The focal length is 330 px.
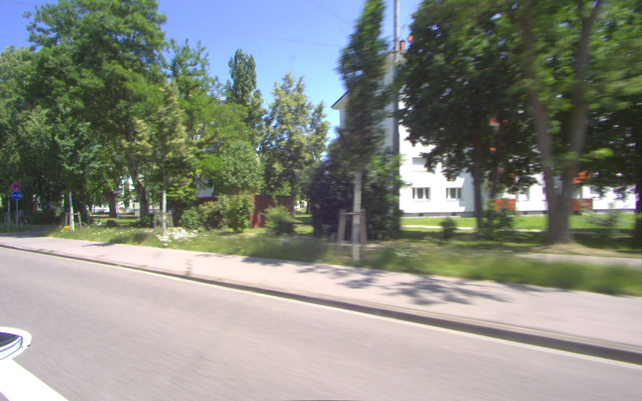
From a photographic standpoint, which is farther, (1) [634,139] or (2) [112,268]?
(1) [634,139]

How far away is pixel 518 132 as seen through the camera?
14.8 m

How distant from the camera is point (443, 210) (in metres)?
30.8

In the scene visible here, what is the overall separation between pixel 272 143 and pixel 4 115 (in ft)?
82.4

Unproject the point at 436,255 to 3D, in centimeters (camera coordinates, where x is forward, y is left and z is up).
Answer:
(753, -265, -108)

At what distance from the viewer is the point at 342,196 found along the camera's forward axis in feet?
42.3

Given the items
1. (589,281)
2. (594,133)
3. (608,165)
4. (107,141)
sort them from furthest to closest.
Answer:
(107,141)
(594,133)
(608,165)
(589,281)

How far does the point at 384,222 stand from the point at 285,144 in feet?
39.0

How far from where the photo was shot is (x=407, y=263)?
24.2 ft

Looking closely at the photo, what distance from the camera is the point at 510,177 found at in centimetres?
1749

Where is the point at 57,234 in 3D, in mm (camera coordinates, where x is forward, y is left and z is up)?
(17869, 14370, -1450)

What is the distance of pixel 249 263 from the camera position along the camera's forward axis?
8584mm

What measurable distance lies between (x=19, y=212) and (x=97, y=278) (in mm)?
32874

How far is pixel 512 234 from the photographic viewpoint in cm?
1075

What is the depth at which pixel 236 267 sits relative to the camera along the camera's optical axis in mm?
8055

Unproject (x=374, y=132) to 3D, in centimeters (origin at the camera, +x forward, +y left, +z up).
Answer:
(897, -145, 196)

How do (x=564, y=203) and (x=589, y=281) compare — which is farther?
(x=564, y=203)

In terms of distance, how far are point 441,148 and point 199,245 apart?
12.9 m

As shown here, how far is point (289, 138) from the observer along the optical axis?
26.7m

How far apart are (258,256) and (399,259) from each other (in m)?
4.15

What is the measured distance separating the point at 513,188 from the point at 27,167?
39.7 metres

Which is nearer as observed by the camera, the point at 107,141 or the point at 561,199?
the point at 561,199

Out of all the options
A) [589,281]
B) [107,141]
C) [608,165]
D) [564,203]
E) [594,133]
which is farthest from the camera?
[107,141]
